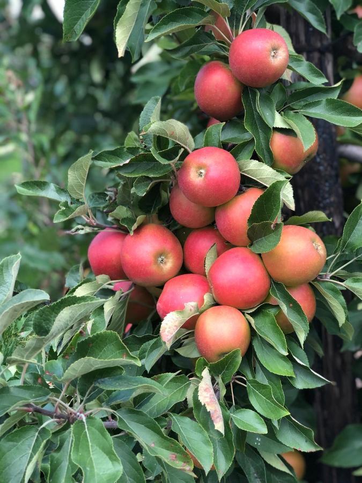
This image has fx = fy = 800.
The green leaf at (153, 438) — how long is it?
0.094 metres
0.6 metres of clearance, enough for the cluster of apples at (229, 266)? True or false?
true
Estimate depth: the green leaf at (153, 438).
0.808 metres
What width must the gripper clear to close on the red apple at (151, 255)?
0.073 metres
Is the ripe red apple at (296, 256)'s width bigger than 0.09 metres? True or false?
false
How distant is the ripe red apple at (296, 256) from the red apple at (151, 255)?
0.168 metres
